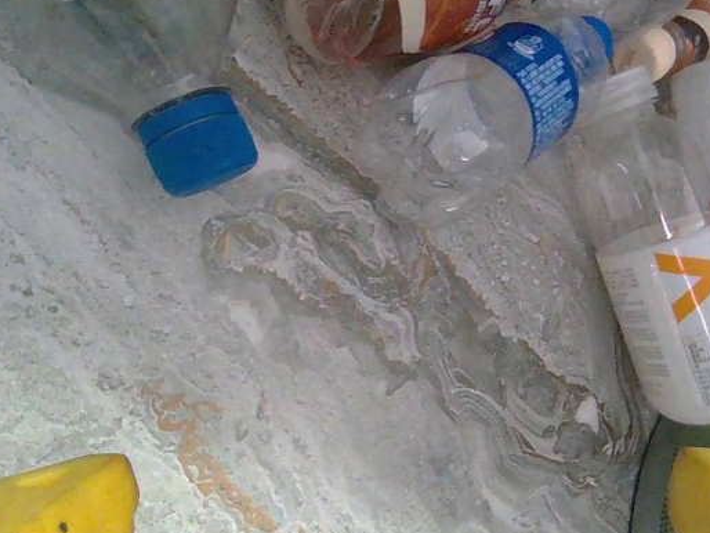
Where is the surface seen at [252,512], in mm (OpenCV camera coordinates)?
(-37, 88, 193)

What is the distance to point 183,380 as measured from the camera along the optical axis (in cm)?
18.6

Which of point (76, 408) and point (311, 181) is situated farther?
point (311, 181)

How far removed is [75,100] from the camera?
17.7cm

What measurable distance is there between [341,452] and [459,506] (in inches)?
2.70

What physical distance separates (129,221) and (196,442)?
7.7cm

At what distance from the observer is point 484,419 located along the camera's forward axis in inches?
9.89

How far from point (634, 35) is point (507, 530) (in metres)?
0.283

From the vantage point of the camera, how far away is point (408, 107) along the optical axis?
0.617 ft

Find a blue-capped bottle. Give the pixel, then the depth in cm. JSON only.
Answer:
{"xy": [180, 43], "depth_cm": 15.4}

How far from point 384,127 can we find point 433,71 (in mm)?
28

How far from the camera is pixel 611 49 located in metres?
0.268

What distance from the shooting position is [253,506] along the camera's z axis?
19.3 centimetres

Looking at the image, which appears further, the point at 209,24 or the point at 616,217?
the point at 616,217

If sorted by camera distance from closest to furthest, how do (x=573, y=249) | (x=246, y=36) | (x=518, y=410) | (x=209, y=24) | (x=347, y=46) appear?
(x=209, y=24)
(x=347, y=46)
(x=246, y=36)
(x=518, y=410)
(x=573, y=249)

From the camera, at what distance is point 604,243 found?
279 mm

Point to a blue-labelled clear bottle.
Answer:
(482, 100)

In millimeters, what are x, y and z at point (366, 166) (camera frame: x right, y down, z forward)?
(5, -40, 218)

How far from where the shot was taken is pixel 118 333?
0.581ft
